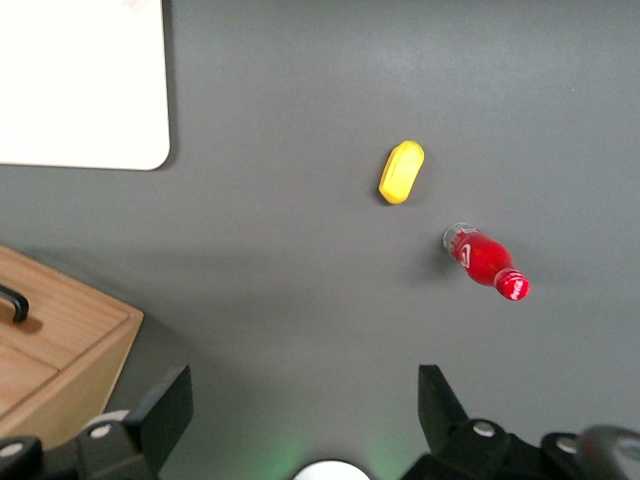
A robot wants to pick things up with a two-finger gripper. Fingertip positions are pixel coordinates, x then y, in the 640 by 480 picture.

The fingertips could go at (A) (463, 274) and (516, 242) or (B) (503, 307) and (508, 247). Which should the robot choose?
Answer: B

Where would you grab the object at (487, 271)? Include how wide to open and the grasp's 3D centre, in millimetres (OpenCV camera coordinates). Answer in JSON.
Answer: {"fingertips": [[478, 295], [529, 260]], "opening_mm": 61, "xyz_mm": [184, 39, 394]}

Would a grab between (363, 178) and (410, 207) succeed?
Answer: Yes

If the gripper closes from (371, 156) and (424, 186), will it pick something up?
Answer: Yes

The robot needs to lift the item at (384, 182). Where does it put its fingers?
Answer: [[378, 162], [417, 179]]

